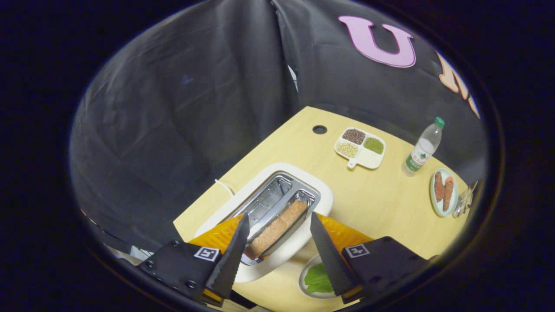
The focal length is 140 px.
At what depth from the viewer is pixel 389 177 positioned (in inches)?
12.72

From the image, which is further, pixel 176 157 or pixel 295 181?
pixel 176 157

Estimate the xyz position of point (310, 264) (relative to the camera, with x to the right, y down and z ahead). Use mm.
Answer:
(59, 243, 212)

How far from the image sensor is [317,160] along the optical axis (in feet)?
1.349

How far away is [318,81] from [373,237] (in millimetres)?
684

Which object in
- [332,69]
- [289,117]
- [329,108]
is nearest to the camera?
[332,69]

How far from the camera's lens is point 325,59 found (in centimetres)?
41.0

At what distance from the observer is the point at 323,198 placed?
16.4cm

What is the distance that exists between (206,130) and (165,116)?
0.198 m

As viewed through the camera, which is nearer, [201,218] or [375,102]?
[201,218]

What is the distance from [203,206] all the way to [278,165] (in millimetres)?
300

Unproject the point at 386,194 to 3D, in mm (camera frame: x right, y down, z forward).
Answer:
(279, 102, 294)

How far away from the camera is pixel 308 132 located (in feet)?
1.662

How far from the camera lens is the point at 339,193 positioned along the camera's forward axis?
1.082 ft

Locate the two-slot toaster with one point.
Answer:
(277, 203)

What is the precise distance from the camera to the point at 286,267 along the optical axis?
225 mm

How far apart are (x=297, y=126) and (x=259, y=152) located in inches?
7.76

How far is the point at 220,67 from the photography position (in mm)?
390
